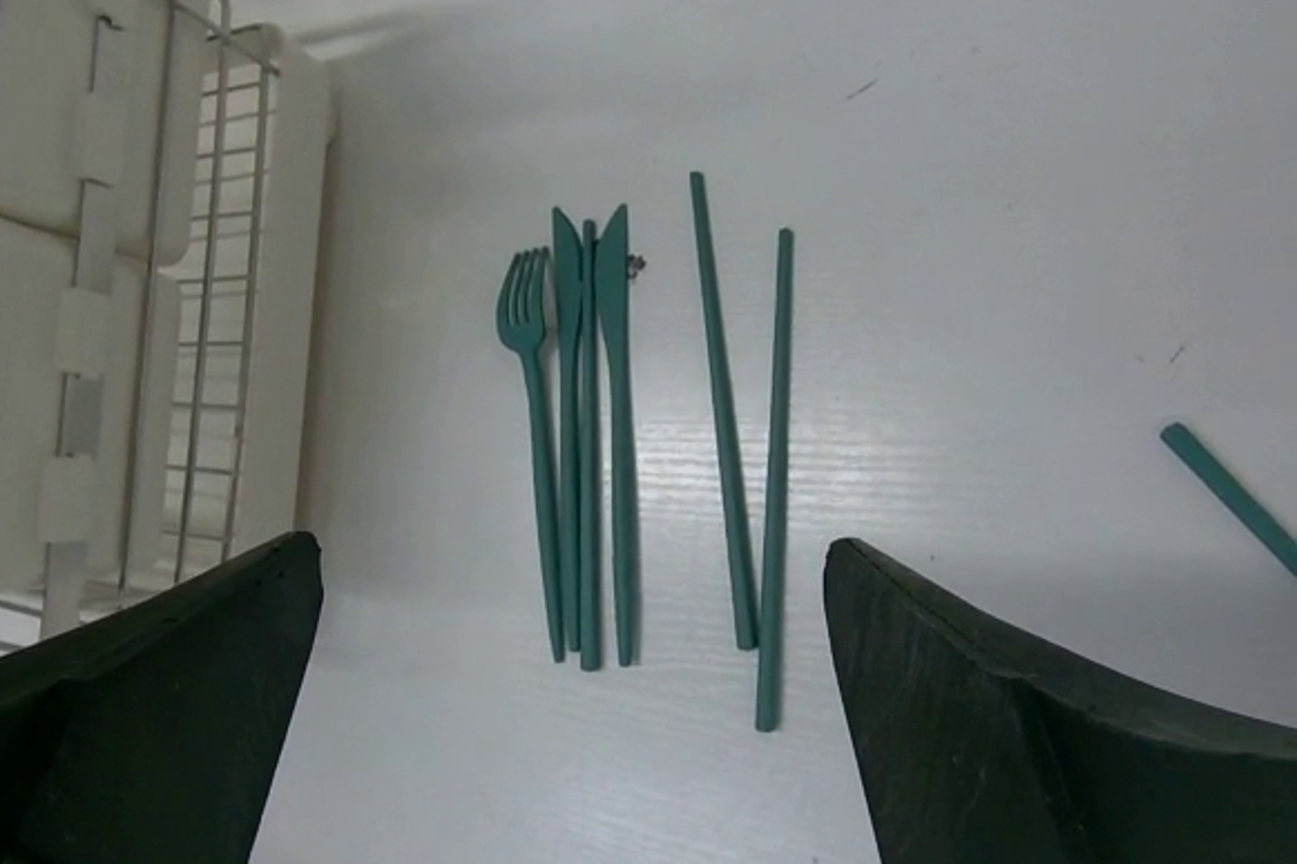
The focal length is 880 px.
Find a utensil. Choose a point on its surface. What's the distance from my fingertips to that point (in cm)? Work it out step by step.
Where the fingertips would meet: at (567, 555), depth: about 14.9 cm
Utensil: at (615, 282), depth: about 36.5 cm
Forward = object depth - fingertip depth = 36.5 - 14.9 = 21.6 cm
Right of the fingertips: about 1.1 cm
Down from the fingertips: about -8.5 cm
Distance = sqrt(forward^2 + right^2 + down^2) = sqrt(21.6^2 + 1.1^2 + (-8.5)^2) = 23.2 cm
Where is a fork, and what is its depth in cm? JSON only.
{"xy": [521, 298], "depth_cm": 37.9}
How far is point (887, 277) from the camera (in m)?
0.32
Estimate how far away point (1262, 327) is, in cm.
26.2
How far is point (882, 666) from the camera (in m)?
0.12
